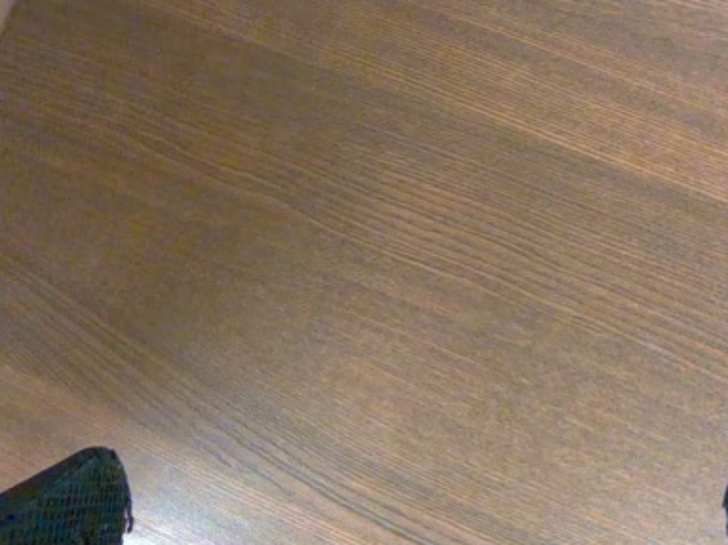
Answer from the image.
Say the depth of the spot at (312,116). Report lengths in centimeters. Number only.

43.1

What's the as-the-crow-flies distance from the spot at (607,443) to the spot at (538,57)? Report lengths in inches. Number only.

9.9

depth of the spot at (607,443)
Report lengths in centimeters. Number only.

36.5

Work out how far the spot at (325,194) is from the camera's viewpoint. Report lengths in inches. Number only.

16.7

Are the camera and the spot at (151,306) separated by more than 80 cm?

no

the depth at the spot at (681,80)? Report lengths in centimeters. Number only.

37.1

